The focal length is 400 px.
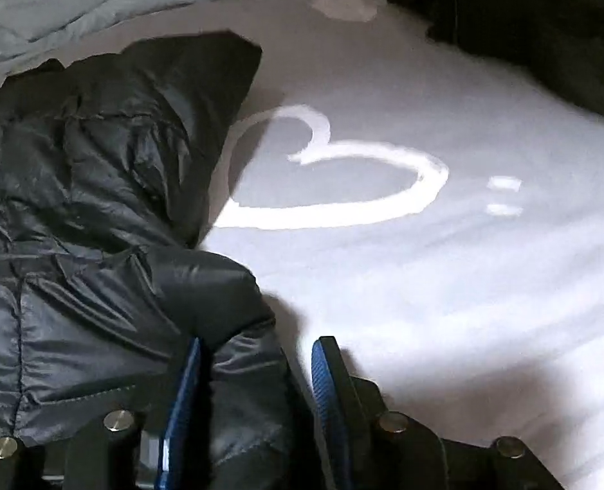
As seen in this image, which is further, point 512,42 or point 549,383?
point 512,42

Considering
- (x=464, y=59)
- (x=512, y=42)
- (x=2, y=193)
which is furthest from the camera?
(x=464, y=59)

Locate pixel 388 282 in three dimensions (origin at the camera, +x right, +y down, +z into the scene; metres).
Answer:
(0.035, 0.015, 0.156)

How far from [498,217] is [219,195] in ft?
0.46

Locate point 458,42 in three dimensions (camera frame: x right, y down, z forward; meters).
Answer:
(0.156, -0.192, 0.326)

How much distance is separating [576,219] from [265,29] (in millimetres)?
362

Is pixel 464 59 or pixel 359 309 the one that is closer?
pixel 359 309

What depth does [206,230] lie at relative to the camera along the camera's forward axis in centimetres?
18.7

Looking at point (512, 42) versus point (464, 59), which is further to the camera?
point (464, 59)

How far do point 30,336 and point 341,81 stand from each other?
0.871ft

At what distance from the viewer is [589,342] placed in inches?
4.98

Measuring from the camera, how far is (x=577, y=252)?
156mm

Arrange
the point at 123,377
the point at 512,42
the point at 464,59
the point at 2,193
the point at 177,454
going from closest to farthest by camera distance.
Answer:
the point at 177,454 < the point at 123,377 < the point at 2,193 < the point at 512,42 < the point at 464,59

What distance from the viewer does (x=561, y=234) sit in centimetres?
16.4

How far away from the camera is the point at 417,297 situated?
150mm

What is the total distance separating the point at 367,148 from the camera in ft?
0.72

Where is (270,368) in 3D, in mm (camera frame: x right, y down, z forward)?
(-9, 36, 111)

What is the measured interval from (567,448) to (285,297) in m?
0.12

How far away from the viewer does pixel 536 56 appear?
24.8 centimetres

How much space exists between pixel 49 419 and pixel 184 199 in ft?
0.35

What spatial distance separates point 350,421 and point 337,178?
0.469 feet

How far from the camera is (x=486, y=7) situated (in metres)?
0.26

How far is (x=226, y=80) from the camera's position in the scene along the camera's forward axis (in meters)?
0.20
